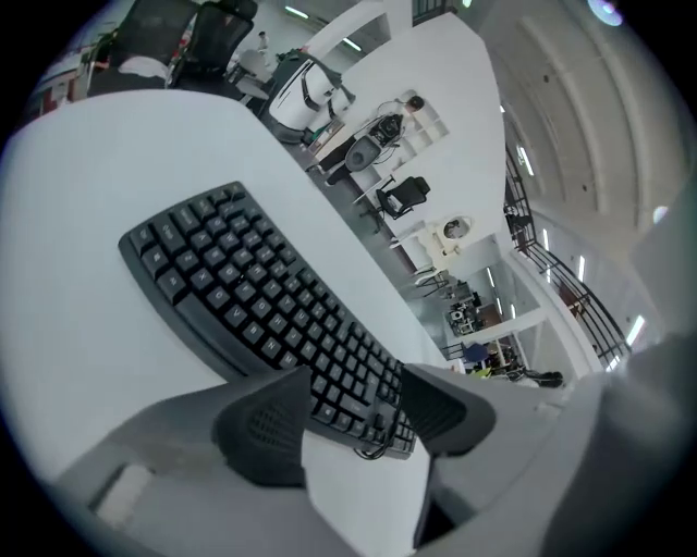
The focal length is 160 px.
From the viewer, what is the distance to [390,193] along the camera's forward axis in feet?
8.362

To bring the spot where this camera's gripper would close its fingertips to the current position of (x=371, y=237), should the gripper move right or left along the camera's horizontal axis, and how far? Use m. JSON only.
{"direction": "right", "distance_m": 0.278}

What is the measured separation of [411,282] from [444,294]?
332.7cm

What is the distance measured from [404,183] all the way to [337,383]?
303.0 cm

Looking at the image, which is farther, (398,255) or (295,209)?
(398,255)

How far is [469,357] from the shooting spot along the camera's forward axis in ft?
8.883

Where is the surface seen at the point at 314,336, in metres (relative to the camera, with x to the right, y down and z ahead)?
(-0.042, 0.057, 0.168)

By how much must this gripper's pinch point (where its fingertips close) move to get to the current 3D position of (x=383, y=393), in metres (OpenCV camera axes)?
(0.035, 0.100, 0.093)

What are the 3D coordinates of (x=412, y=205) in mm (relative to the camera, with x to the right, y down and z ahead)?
(987, -1324, 2516)

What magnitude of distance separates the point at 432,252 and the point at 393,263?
794 millimetres

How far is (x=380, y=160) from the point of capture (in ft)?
7.664

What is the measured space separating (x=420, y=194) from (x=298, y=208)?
9.208 ft

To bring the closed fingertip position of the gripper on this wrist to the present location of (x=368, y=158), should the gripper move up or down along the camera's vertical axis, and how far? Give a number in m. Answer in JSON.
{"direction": "up", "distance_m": 1.540}

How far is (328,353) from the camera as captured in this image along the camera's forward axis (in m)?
0.177

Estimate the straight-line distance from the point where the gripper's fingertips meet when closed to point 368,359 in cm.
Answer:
11.0

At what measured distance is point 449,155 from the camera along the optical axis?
201.3 cm

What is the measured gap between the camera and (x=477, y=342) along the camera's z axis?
9.620 ft

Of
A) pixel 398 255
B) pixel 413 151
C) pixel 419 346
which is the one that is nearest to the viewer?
pixel 419 346

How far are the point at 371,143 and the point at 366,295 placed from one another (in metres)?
2.043

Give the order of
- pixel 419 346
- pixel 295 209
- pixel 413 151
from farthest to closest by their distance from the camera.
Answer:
pixel 413 151, pixel 419 346, pixel 295 209

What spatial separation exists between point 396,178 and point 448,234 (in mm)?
1452

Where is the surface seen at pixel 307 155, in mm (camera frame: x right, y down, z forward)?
(-672, -1899, 2005)

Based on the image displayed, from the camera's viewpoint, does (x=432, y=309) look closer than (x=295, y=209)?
No

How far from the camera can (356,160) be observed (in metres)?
1.717

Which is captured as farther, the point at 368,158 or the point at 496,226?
the point at 496,226

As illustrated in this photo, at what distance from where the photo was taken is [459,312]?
5337mm

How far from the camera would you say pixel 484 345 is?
2.941 metres
